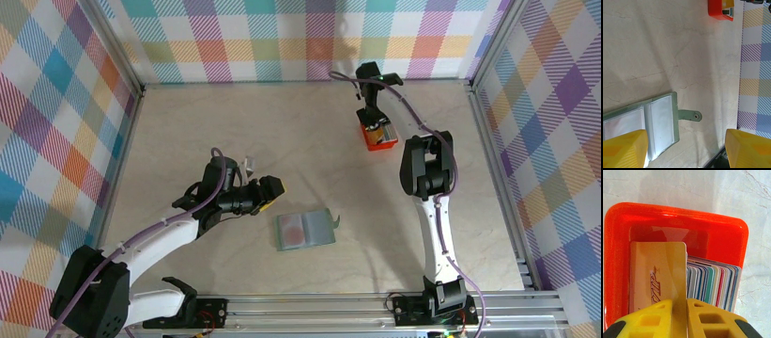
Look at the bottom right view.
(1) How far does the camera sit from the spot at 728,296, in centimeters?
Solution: 10.2
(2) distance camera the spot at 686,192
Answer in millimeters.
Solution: 120
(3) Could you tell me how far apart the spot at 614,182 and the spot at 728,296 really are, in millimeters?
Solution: 121
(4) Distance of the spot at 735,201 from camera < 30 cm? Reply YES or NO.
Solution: YES
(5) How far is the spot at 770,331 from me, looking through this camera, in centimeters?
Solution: 20.3
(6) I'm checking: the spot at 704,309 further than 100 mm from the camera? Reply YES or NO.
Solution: NO
